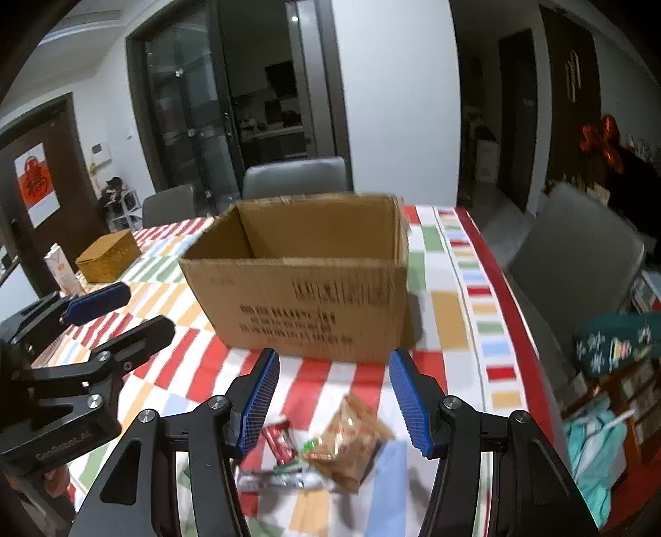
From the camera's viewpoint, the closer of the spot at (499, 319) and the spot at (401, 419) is the spot at (401, 419).
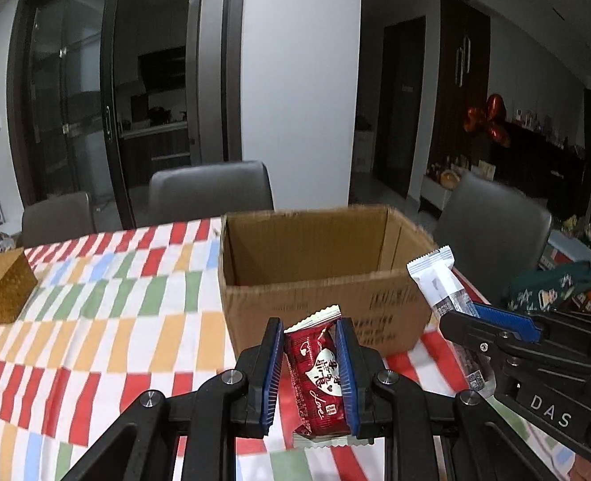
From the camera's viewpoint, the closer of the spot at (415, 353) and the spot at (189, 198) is the spot at (415, 353).
